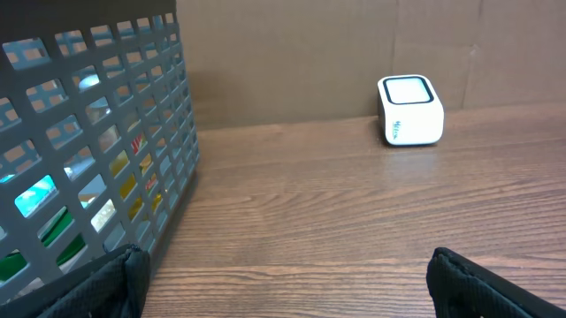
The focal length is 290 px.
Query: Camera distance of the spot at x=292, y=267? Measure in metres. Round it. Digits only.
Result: 0.30
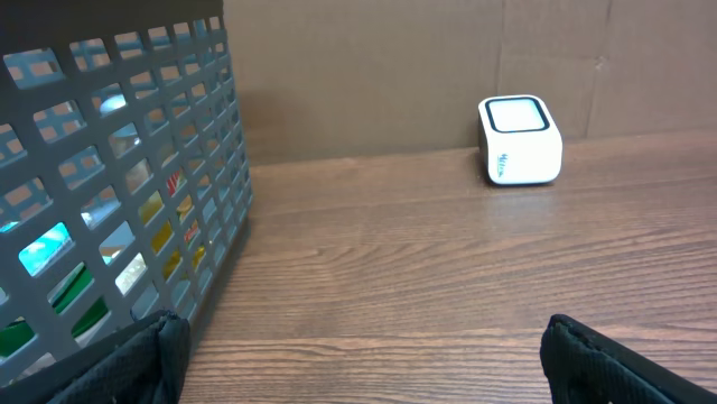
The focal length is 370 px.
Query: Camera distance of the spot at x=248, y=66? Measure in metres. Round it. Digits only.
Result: 0.58
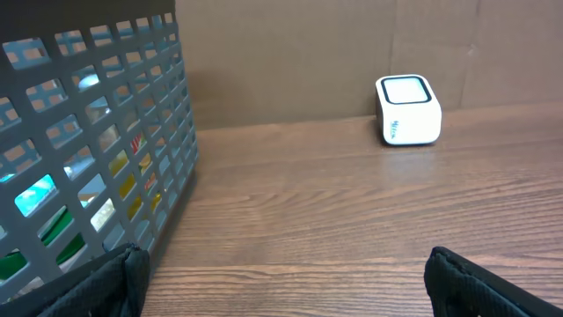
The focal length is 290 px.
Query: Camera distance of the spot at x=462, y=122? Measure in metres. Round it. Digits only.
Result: 0.53
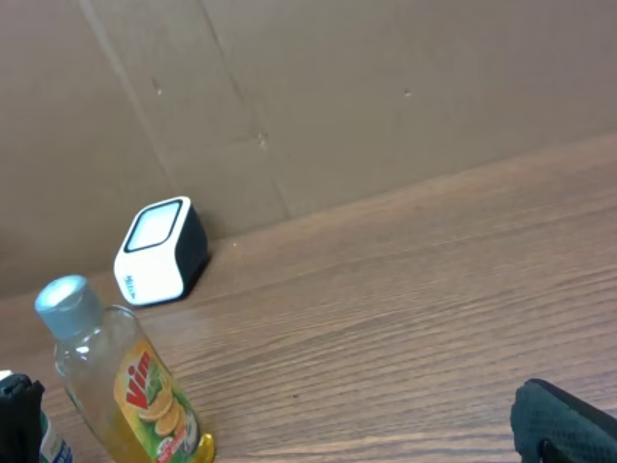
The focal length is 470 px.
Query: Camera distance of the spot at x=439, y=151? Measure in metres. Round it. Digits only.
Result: 0.60
